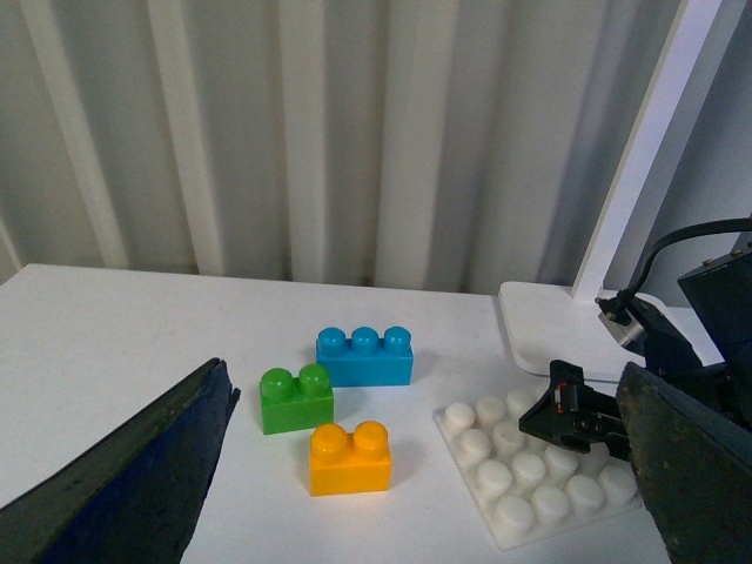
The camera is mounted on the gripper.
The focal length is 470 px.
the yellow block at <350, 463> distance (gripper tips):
0.290 meters
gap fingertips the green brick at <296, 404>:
0.333 meters
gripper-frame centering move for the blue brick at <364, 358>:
0.020 meters to the left, 0.228 meters down
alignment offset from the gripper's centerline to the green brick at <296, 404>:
0.079 meters to the left, 0.229 meters down
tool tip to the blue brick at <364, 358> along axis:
0.292 meters
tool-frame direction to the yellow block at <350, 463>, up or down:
down
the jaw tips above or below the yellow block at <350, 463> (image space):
above
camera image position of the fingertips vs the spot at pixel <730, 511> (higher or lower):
higher
